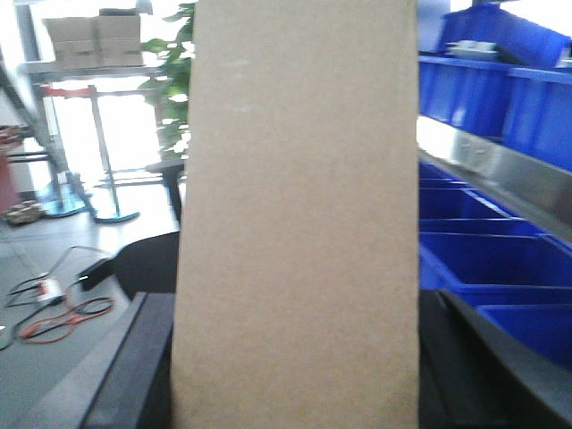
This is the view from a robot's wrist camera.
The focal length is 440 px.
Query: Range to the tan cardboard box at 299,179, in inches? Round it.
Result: Depth: 4 inches.
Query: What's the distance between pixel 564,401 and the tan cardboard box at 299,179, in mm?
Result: It comes to 56 millimeters.
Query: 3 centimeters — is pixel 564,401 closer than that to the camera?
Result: No.
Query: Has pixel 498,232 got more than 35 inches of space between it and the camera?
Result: Yes.
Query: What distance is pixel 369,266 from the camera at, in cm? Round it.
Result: Around 9 centimeters.
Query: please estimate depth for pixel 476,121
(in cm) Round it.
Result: Looks like 98 centimeters.
